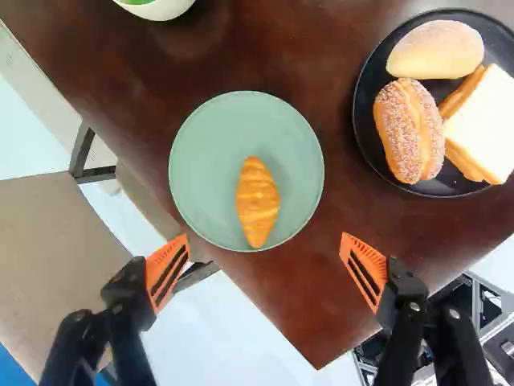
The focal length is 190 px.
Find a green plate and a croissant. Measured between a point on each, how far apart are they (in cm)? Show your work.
Green plate: at (238, 125), depth ≈ 31.1 cm
Croissant: at (258, 199), depth ≈ 28.4 cm
Difference across the image ≈ 12.5 cm
Depth difference = 31.1 - 28.4 = 2.7 cm
Straight-line distance = sqrt(difference across the image^2 + depth difference^2) = sqrt(12.5^2 + 2.7^2) = 12.8 cm
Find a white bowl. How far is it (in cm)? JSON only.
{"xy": [157, 10], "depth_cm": 26.3}
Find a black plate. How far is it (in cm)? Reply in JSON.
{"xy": [450, 184], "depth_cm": 28.3}
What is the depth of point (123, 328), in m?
0.095
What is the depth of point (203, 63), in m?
0.315
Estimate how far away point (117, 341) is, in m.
0.089
